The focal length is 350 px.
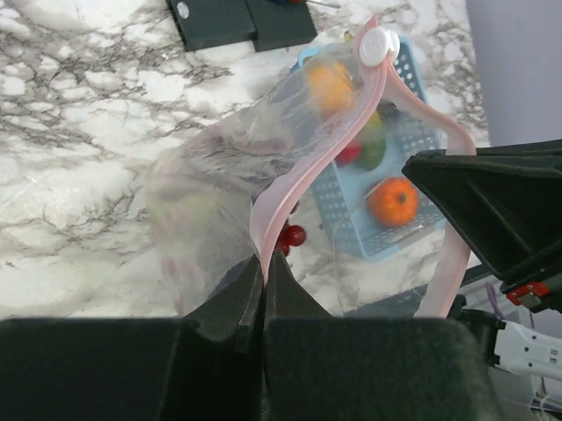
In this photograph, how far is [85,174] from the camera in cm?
40.9

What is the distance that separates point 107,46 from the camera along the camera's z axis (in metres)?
0.431

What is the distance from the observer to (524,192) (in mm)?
166

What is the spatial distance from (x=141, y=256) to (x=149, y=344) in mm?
429

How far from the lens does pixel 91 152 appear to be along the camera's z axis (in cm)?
41.4

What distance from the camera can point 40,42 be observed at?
1.315 feet

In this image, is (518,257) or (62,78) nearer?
(518,257)

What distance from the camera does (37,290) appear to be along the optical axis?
0.381 meters

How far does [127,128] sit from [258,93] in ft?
0.621

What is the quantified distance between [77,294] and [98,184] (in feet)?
0.418

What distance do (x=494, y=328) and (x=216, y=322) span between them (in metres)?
0.530

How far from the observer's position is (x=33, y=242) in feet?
1.256

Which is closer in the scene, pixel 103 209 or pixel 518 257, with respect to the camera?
pixel 518 257

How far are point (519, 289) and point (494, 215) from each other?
0.038 meters

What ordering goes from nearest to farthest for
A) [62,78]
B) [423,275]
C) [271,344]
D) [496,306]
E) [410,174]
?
[271,344]
[410,174]
[62,78]
[423,275]
[496,306]

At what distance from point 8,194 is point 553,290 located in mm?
473

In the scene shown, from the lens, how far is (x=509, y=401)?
2.312ft

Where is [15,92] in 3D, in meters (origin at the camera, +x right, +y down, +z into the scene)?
(-0.290, -0.130, 0.387)

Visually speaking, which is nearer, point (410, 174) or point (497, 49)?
point (410, 174)

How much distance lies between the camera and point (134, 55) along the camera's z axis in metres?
0.443

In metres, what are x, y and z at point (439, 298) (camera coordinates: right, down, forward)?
(0.088, 0.049, 0.193)

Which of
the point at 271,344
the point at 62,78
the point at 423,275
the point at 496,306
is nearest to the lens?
the point at 271,344

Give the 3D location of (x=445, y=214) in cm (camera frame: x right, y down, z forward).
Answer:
(9.4, 0.2, 20.0)
